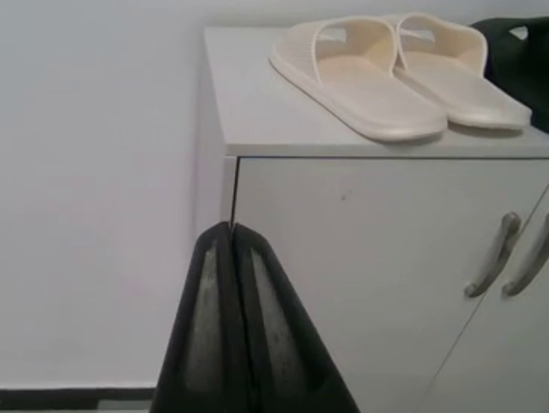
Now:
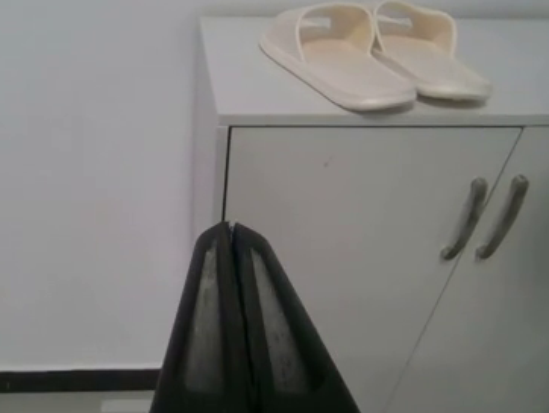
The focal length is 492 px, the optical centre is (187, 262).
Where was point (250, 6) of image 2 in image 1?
[259, 15]
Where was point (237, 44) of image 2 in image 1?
[245, 58]
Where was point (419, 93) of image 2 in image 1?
[450, 121]
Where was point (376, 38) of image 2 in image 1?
[399, 56]
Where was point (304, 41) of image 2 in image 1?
[319, 59]
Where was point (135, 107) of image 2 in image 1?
[134, 120]
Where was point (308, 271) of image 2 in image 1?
[320, 308]
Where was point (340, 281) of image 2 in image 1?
[354, 319]
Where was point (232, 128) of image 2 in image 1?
[241, 158]
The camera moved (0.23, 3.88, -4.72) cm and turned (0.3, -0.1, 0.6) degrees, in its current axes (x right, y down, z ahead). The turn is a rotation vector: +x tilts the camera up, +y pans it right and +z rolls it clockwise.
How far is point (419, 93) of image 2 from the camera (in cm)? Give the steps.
Same point in image 1: (450, 121)
Lens distortion: small
With the camera's turn undone = (450, 121) rotated by (-0.3, 0.1, -0.6) degrees = (449, 121)
Parallax in x = 449 − 419 = 30 px
Pixels from centre = 449 − 187 = 262 px
Depth = (focal length × move right − pixels from centre × move ahead) / parallax = (492 × 0.23 − 262 × (-4.72)) / 30 = (113.16 − (-1236.64)) / 30 = 1349.8 / 30 = 45.0 cm
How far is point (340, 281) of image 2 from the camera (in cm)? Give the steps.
Same point in image 1: (354, 319)
Lens distortion: small
With the camera's turn undone = (354, 319) rotated by (-0.3, 0.1, -0.6) degrees = (356, 320)
Parallax in y = 320 − 281 = 39 px
Pixels from centre = 320 − 262 = 58 px
Depth = (focal length × move down − pixels from centre × move ahead) / parallax = (492 × 3.88 − 58 × (-4.72)) / 39 = (1908.96 − (-273.76)) / 39 = 2182.72 / 39 = 56.0 cm
